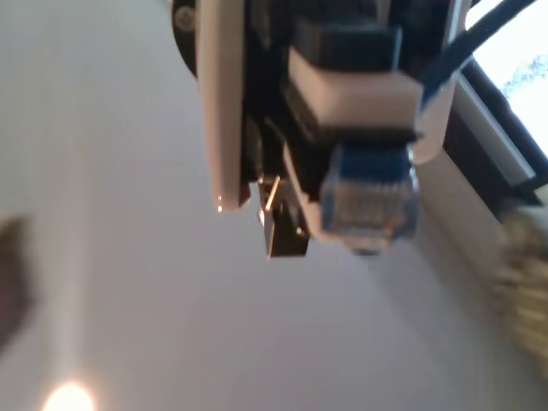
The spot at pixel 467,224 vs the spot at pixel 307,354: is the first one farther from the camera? Yes.
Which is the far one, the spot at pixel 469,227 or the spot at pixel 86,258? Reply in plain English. The spot at pixel 469,227 is deeper.
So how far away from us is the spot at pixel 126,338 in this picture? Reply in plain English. Depth: 1.50 meters.
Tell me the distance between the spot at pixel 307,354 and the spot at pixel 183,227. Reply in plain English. Roughly 0.52 meters in a straight line.
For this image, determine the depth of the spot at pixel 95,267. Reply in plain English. It's about 1.51 meters away.
